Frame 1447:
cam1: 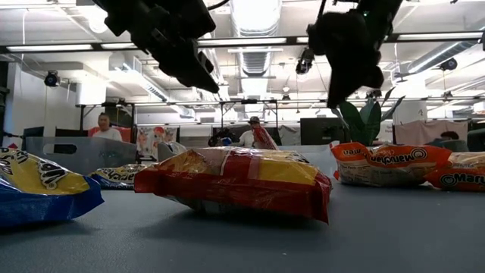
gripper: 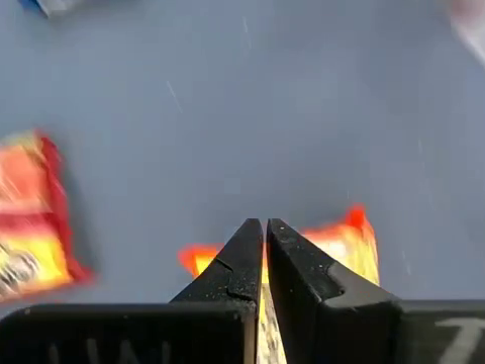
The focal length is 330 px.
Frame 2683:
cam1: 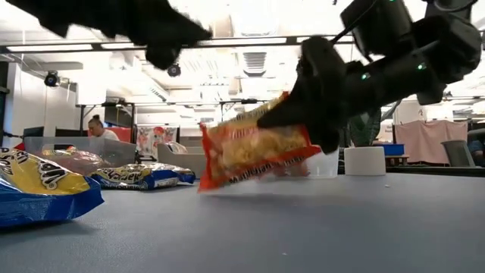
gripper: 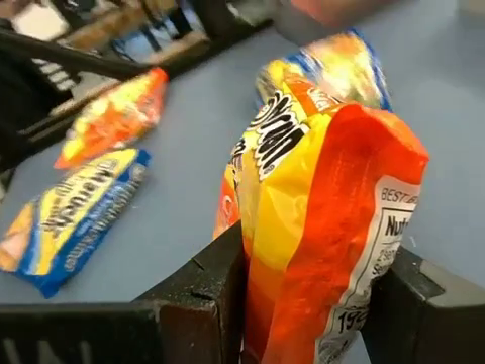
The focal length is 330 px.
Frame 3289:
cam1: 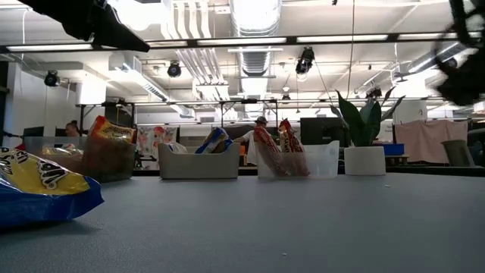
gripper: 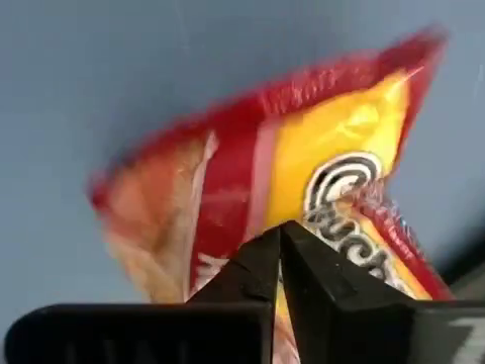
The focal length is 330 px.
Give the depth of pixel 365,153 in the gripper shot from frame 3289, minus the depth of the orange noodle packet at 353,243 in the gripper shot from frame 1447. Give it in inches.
-3.6
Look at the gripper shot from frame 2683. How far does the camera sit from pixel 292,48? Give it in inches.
15.9
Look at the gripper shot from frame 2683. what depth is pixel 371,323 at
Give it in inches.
3.1
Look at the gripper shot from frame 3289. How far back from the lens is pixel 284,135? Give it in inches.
3.4
